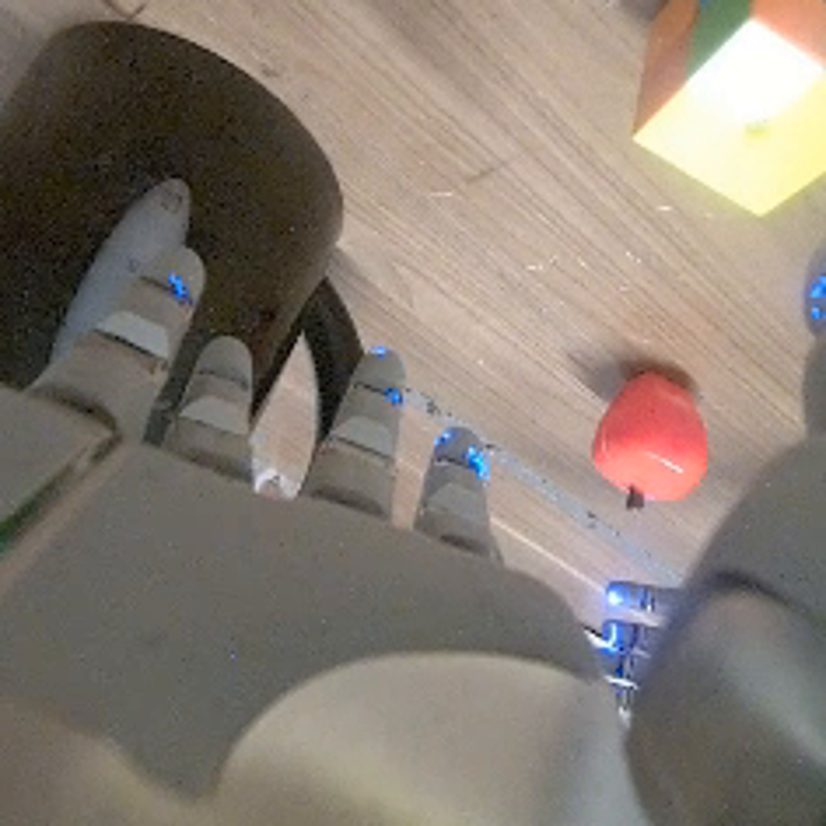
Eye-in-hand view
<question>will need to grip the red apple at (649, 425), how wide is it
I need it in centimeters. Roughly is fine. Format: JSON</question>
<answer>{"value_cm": 5}</answer>
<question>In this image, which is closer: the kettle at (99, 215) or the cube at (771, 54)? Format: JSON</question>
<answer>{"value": "cube"}</answer>
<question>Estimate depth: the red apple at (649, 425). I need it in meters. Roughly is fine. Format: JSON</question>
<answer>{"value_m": 0.39}</answer>
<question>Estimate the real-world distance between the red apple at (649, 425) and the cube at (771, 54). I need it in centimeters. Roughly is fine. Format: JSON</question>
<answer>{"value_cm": 23}</answer>
